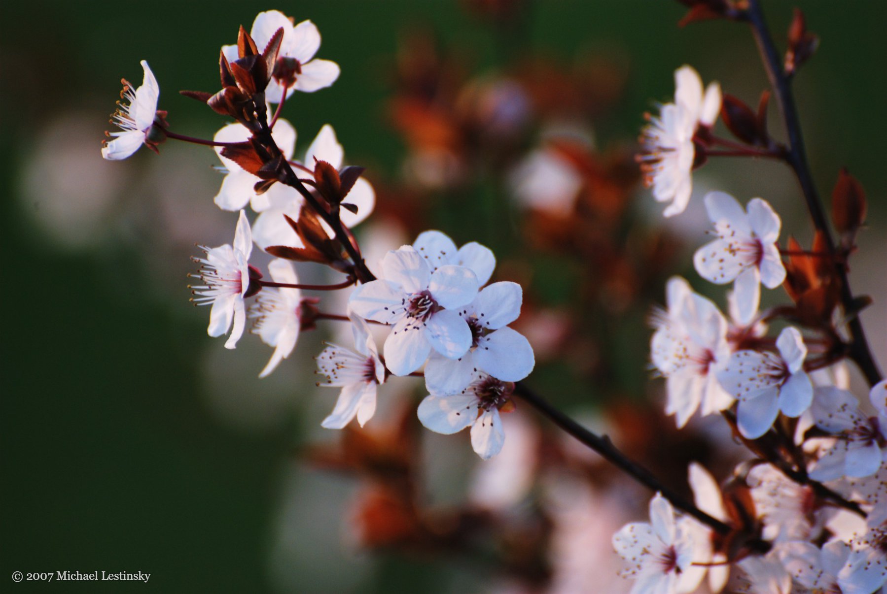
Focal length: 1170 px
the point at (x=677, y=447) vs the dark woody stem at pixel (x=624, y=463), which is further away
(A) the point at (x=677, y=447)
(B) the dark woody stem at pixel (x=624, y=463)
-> A
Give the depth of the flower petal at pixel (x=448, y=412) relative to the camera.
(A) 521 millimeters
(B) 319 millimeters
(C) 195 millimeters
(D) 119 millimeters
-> C
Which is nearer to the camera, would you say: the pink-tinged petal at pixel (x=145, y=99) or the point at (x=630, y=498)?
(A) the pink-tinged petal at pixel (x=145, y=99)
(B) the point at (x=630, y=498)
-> A
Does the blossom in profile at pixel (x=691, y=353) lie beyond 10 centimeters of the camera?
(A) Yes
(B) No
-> A
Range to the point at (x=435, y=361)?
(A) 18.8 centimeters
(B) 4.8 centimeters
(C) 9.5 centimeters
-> A
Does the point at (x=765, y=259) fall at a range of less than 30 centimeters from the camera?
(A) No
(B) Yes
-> B
